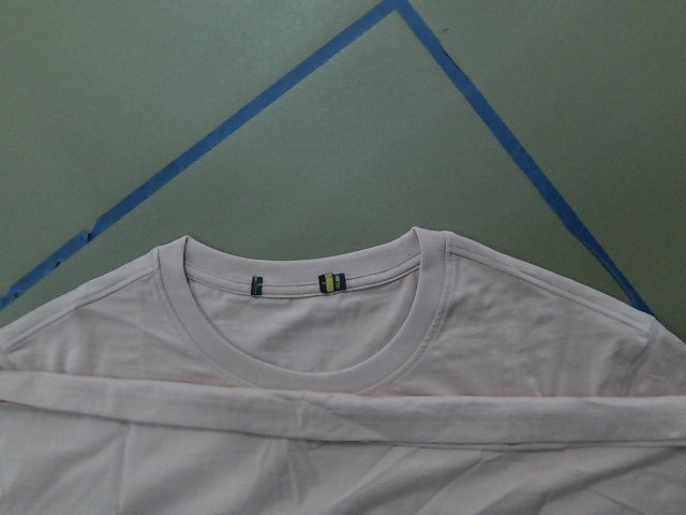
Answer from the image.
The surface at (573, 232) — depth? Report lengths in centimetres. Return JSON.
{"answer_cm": 31.1}
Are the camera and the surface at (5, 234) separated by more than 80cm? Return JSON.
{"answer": false}
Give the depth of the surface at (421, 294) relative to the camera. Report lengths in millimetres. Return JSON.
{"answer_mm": 319}
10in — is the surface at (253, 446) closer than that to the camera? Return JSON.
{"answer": false}
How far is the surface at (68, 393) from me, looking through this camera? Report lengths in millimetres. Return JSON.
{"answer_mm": 338}
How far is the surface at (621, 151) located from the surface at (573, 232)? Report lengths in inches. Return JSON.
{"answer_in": 2.3}
